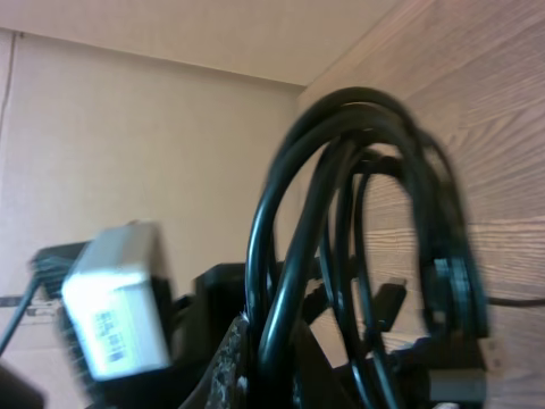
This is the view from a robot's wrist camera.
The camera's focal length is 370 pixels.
[request] How far back from the lens is the cardboard wall located at (150, 135)? No need to be exact.
[reply] The range from the camera to the cardboard wall located at (150, 135) is 864 mm.
[request] How far back from the lens is the surface at (130, 176)? No need to be exact.
[reply] The range from the camera to the surface at (130, 176) is 837 mm.
[request] How far back from the lens is the surface at (405, 331)? No need to be exact.
[reply] The range from the camera to the surface at (405, 331) is 572 mm.
[request] How far back from the lens is the surface at (217, 46)? No need to be exact.
[reply] The range from the camera to the surface at (217, 46) is 761 mm.
[request] How far back from the lens is the surface at (217, 42)? No need to be exact.
[reply] The range from the camera to the surface at (217, 42) is 746 mm.
[request] How far back from the lens is the surface at (83, 268)? No need to be exact.
[reply] The range from the camera to the surface at (83, 268) is 117 mm.
[request] dist the cardboard wall located at (150, 135) to the surface at (481, 216)? No need to be exact.
[reply] Straight-line distance, the cardboard wall located at (150, 135) to the surface at (481, 216): 706 mm.
